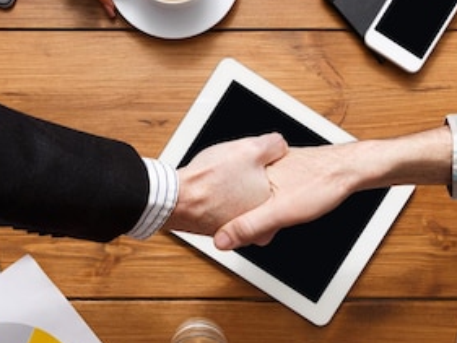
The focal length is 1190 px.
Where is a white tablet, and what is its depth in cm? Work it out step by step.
Location: (296, 247)
Opposite edges: (212, 75), (345, 296)
Apparent size = √((345 − 212)² + (296 − 75)²) = 258 px
True size ≈ 26.6 cm
Distance = focal length × true size ÷ apparent size = 1190 × 26.6 ÷ 258 = 122.7 cm
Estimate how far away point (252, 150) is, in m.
1.183
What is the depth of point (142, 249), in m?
1.230
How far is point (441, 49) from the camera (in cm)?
122.8
